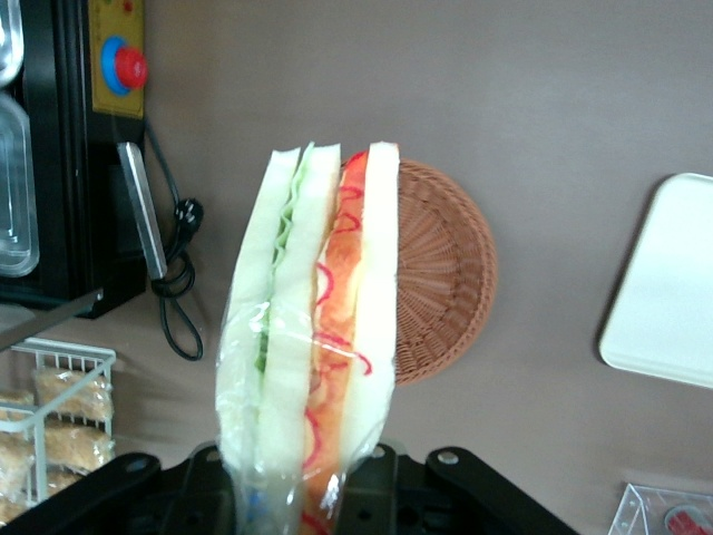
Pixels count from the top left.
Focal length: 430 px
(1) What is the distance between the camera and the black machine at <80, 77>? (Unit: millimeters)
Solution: 413
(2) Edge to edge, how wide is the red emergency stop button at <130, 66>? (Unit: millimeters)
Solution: 32
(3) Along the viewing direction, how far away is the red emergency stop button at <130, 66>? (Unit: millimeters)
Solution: 454
